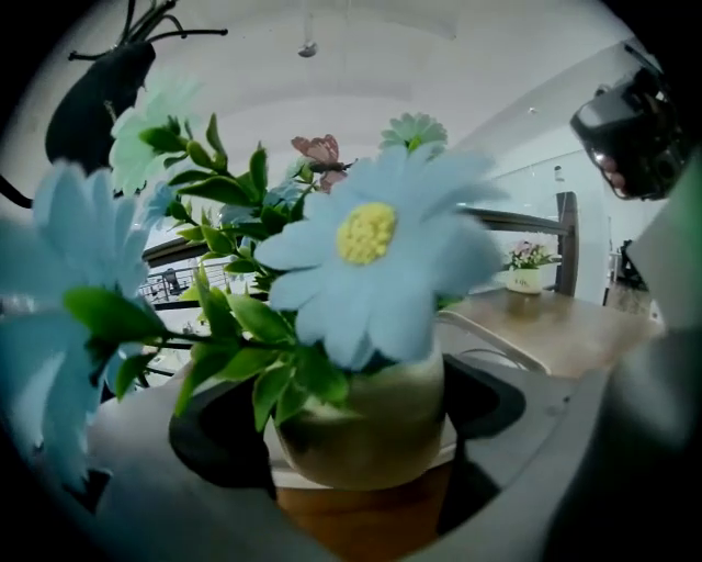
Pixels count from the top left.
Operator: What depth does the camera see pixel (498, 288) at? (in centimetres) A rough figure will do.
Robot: 47
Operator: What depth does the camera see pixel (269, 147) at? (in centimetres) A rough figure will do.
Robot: 285
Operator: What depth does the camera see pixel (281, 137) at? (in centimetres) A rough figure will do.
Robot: 269
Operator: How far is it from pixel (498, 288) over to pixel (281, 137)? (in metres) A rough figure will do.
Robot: 4.27
